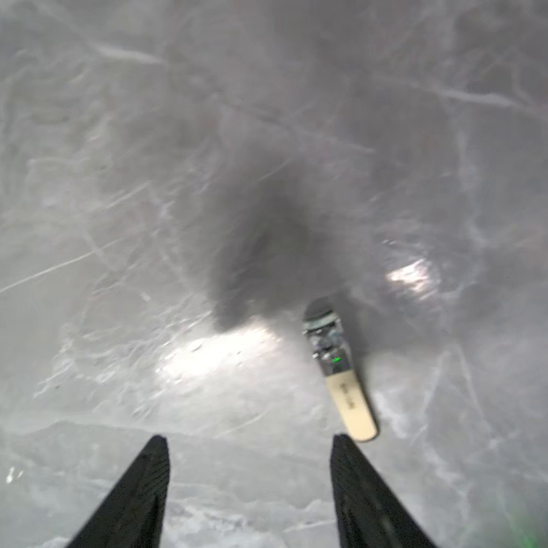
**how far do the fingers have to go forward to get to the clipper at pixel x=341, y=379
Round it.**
0.03 m

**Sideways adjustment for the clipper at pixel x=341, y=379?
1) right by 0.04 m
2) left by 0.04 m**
1

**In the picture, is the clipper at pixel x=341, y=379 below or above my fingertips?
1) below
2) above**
2

